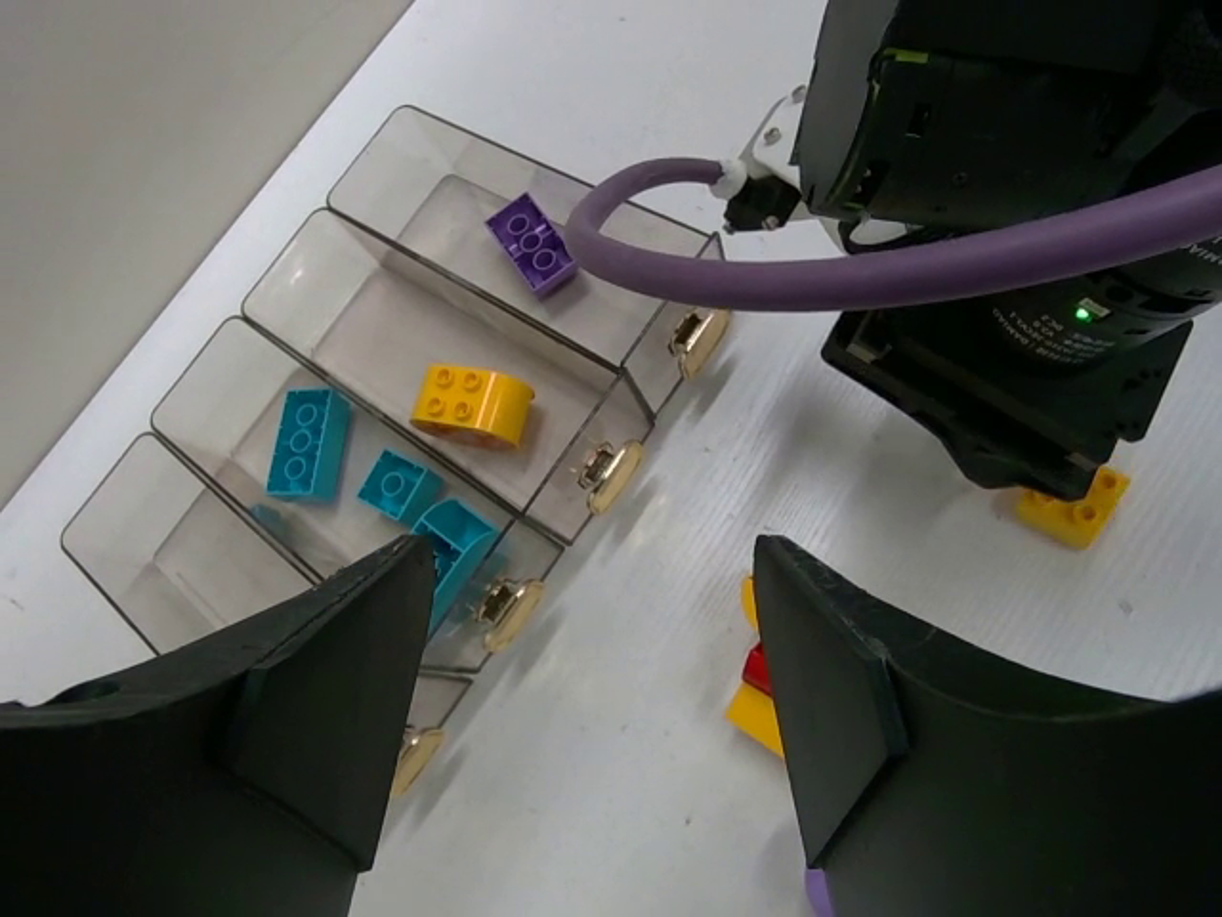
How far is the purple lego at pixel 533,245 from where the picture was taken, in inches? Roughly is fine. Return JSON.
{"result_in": 17}
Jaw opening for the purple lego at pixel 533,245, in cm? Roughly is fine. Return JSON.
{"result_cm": 3}
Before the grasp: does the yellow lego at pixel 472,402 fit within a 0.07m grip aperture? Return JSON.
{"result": true}
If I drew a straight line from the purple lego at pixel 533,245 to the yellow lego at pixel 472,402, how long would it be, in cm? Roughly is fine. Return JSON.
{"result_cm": 11}
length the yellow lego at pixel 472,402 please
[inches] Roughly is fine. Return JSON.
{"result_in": 2}
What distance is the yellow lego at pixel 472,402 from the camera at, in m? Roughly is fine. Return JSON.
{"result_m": 0.38}
